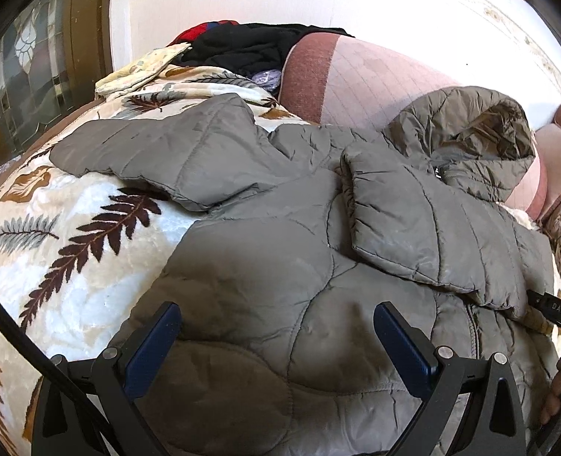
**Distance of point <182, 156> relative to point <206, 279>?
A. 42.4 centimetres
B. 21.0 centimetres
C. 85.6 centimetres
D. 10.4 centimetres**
D

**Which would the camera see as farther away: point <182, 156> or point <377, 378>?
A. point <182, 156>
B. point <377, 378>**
A

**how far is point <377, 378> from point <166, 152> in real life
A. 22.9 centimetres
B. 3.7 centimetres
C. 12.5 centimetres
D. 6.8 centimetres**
A

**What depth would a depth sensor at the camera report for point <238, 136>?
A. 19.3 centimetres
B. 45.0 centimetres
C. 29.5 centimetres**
A

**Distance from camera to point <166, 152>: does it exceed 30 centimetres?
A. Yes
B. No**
B

